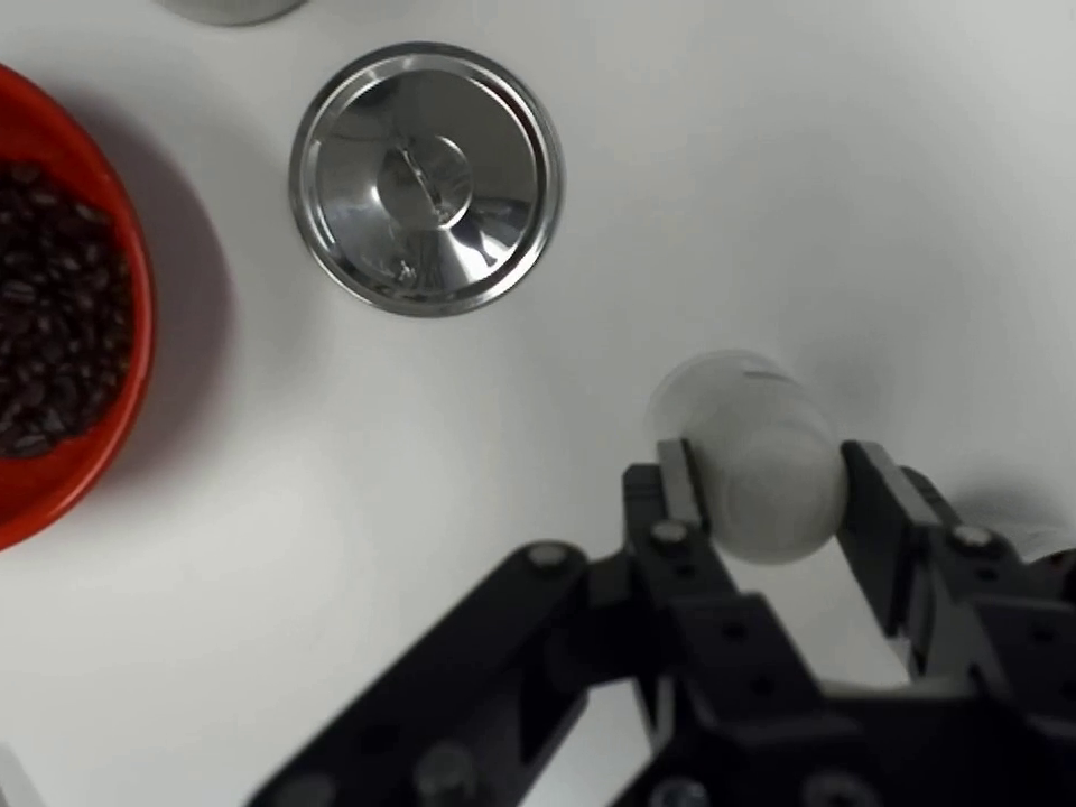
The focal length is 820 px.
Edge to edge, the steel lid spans 9.9cm.
